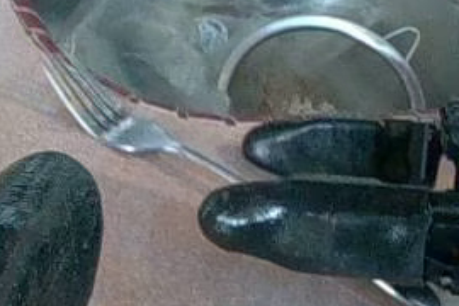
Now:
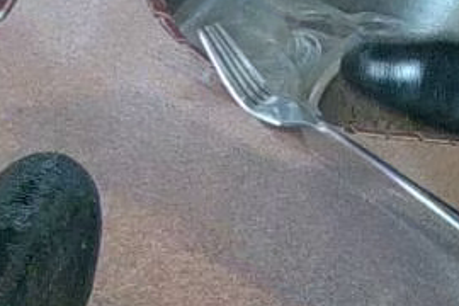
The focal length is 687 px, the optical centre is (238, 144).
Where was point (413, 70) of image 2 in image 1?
moved
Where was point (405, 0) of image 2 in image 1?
out of view
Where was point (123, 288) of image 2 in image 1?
out of view
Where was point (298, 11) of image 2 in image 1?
out of view
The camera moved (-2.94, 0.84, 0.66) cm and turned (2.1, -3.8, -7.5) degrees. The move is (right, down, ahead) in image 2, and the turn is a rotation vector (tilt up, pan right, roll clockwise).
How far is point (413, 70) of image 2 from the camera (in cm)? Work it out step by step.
In image 1: it moved, so can't triangulate
Depth ≈ 23.6 cm
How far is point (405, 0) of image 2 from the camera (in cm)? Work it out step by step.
In image 1: out of view, so can't triangulate
Depth ≈ 64.0 cm
